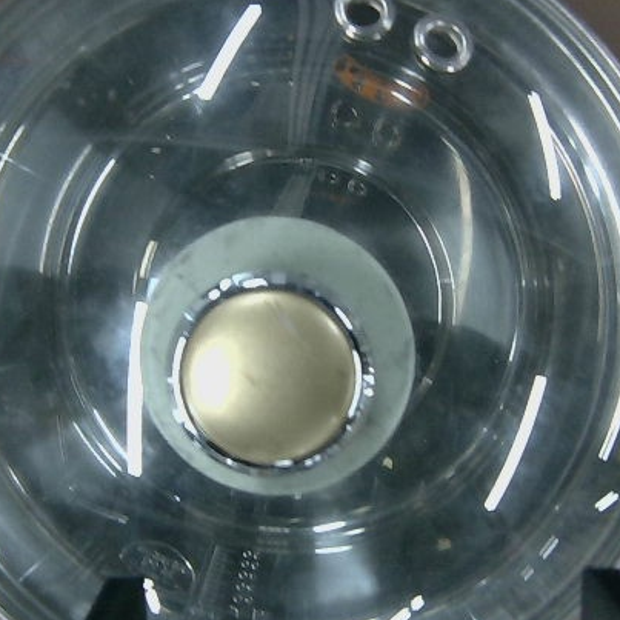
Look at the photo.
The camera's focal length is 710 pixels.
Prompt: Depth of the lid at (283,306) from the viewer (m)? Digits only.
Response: 0.149

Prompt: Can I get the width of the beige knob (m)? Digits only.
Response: 0.037

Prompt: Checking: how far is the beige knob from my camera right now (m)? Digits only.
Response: 0.149

